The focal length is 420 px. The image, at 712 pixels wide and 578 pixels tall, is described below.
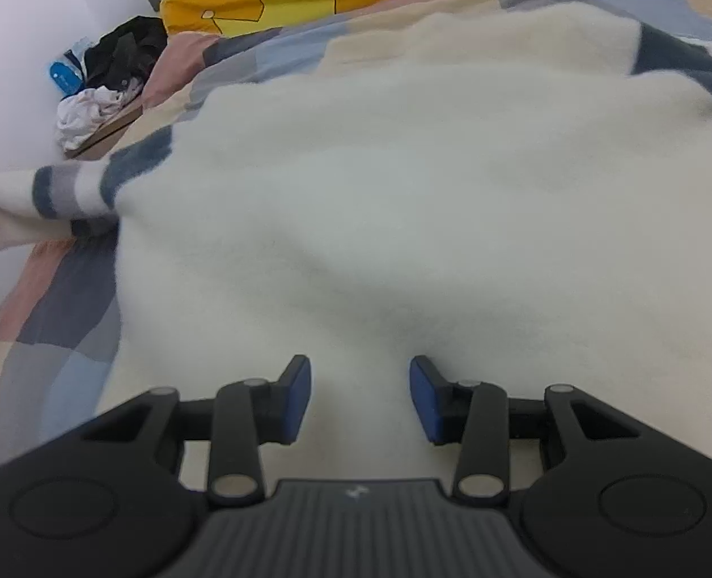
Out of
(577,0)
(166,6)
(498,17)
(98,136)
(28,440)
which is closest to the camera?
(28,440)

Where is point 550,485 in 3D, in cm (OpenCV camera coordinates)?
(3.0, 3.1, 5.5)

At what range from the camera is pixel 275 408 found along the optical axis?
0.094 metres

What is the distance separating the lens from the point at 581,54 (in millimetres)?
277

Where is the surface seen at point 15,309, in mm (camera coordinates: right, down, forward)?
(-434, 34, 408)

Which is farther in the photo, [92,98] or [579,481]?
[92,98]

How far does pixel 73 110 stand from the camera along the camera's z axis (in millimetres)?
953

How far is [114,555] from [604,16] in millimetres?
442

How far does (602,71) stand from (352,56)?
0.288 meters

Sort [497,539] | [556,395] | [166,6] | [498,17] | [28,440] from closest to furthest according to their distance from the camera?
[497,539] < [556,395] < [28,440] < [498,17] < [166,6]

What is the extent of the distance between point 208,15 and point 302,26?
350 mm

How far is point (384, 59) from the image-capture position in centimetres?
42.2

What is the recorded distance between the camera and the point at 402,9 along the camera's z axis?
22.57 inches

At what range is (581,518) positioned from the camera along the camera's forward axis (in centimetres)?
4.7

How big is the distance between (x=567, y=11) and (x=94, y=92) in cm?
122.2

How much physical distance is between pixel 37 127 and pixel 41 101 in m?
0.096

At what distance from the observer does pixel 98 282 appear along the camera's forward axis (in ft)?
1.173

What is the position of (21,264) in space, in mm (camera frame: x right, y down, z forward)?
(-989, -54, 956)

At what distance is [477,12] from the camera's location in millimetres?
512

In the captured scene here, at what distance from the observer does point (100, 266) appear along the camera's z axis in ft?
1.232

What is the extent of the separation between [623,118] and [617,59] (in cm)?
10.9

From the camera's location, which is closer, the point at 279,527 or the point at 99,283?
the point at 279,527

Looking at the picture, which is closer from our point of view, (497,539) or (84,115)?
(497,539)
